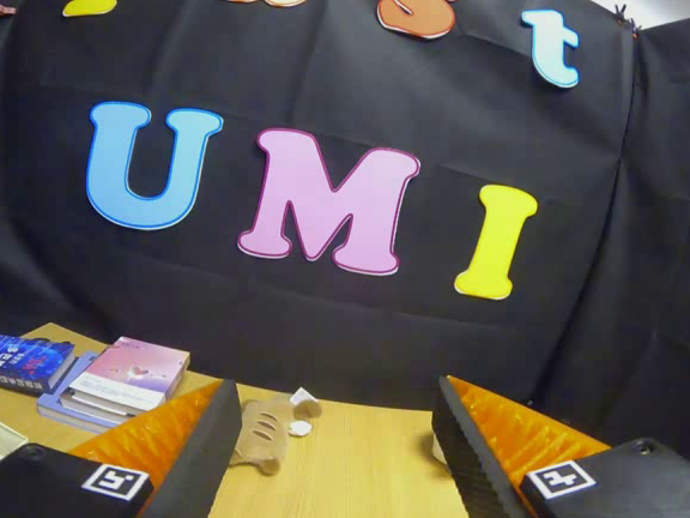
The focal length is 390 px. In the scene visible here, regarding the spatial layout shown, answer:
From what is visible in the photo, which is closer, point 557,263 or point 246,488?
point 246,488

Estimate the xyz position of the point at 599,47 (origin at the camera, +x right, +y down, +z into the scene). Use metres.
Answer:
(0.824, -0.756, 0.884)

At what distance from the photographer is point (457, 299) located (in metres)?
0.923

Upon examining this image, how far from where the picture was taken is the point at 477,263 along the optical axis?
918 millimetres

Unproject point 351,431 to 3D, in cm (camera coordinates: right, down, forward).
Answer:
(1.2, 37.8, 68.6)

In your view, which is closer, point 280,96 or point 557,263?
point 280,96

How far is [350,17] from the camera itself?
0.806 meters

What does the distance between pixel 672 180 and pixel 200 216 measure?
1220 millimetres

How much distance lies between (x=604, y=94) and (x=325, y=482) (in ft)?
4.340

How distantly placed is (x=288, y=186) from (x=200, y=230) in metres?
0.230

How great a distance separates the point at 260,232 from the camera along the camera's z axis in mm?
850

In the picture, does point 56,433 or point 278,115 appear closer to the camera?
point 56,433

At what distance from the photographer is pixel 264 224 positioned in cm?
84.9

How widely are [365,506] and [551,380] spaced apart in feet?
2.523

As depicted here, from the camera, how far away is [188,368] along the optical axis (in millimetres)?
886

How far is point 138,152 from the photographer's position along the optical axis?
81.8 centimetres

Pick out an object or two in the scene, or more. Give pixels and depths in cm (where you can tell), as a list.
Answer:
- beige shoe [262,434]: 56.2 cm
- blue book [11,360]
- black cloth wall [334,324]: 89.3 cm
- pink cover [121,378]: 57.6 cm

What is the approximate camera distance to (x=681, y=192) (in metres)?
0.739
